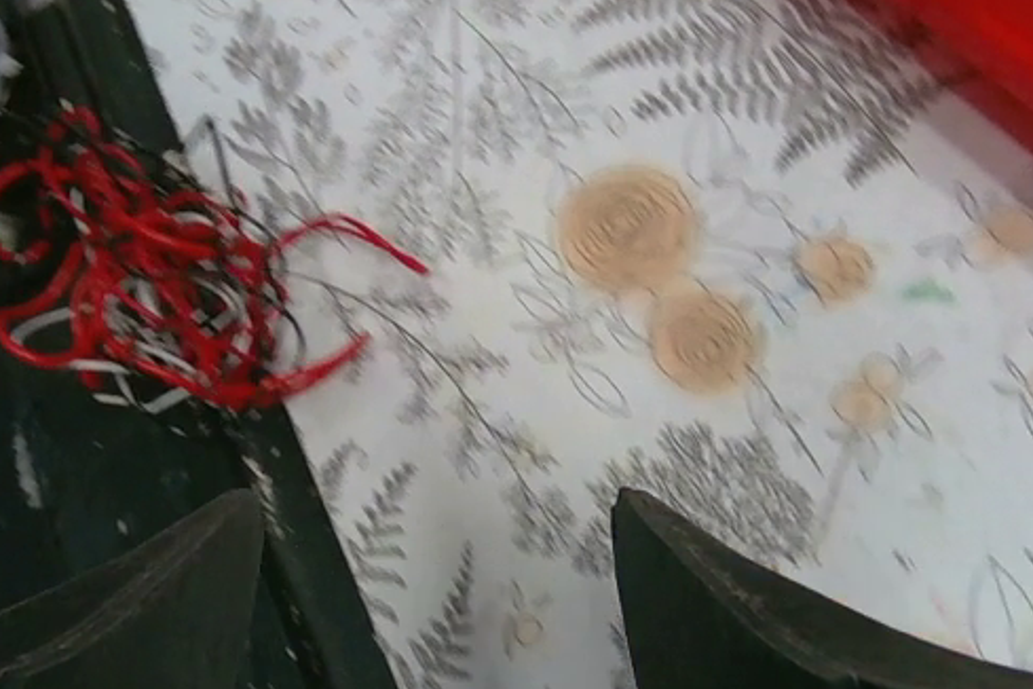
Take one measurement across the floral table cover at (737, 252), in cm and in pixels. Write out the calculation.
Actual size: about 21.1 cm
Opposite edges: (298, 426), (1015, 143)
Size in pixels = sqrt((1015 - 298)^2 + (426 - 143)^2) = 771 px
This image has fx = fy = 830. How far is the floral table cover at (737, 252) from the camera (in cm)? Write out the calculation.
Distance from the camera = focal length * actual size / size in pixels = 830 * 21.1 / 771 = 22.7 cm
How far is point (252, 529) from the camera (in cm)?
14.6
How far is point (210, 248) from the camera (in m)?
0.247
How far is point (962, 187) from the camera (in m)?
0.216
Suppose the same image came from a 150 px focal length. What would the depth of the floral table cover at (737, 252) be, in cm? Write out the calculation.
Distance from the camera = focal length * actual size / size in pixels = 150 * 21.1 / 771 = 4.1 cm
